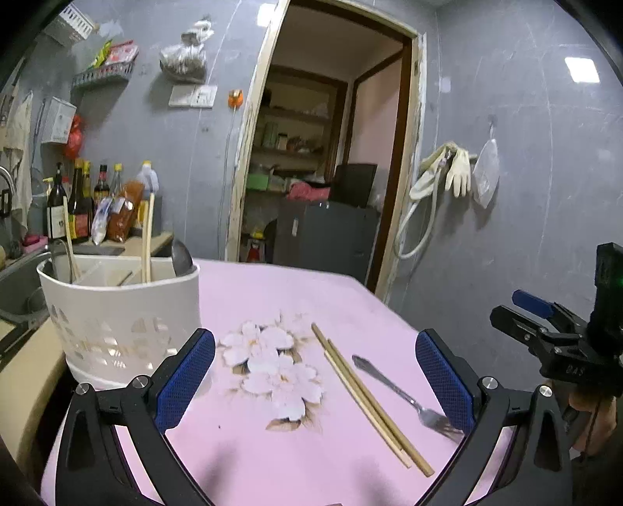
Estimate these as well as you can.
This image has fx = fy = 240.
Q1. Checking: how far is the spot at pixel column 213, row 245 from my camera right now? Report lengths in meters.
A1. Approximately 0.83 meters.

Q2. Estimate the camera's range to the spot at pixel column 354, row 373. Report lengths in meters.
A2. About 0.27 meters from the camera.

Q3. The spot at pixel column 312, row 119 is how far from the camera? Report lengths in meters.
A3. Estimated at 1.93 meters.

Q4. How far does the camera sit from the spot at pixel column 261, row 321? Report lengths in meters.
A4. 0.35 meters.

